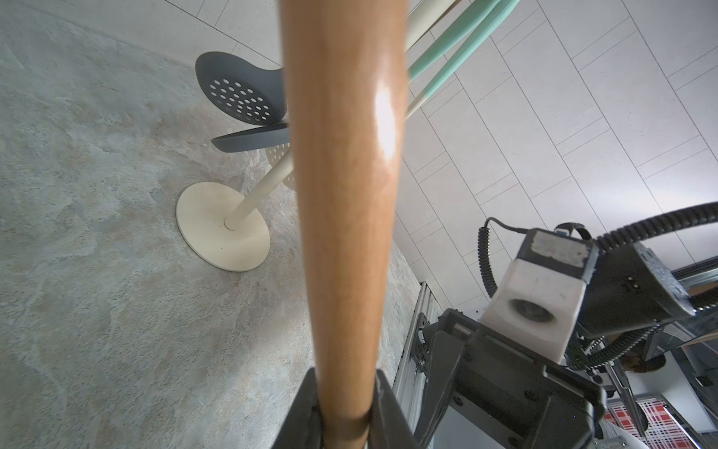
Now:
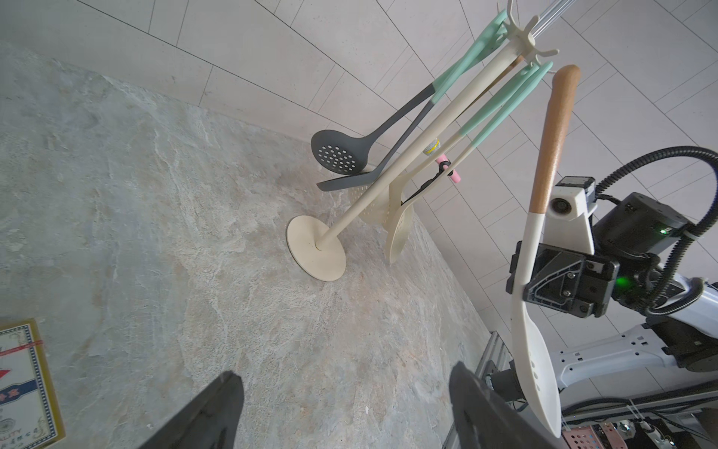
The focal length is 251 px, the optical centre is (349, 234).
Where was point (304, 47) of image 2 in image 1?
out of view
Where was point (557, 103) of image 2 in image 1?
moved
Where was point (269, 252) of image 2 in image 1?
[145, 245]
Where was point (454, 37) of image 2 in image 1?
out of view
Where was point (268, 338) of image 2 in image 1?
[153, 380]
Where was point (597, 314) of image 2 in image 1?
moved
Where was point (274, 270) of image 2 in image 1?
[157, 273]
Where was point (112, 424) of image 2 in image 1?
out of view
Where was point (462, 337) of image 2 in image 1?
[397, 297]
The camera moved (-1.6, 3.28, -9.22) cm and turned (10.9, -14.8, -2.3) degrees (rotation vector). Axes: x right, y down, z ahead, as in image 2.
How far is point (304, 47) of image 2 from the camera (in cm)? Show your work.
Same point in image 1: out of view, so can't triangulate
Estimated depth ≈ 51.1 cm
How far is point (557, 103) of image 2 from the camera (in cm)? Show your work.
Same point in image 1: it moved, so can't triangulate
Estimated depth ≈ 22.0 cm
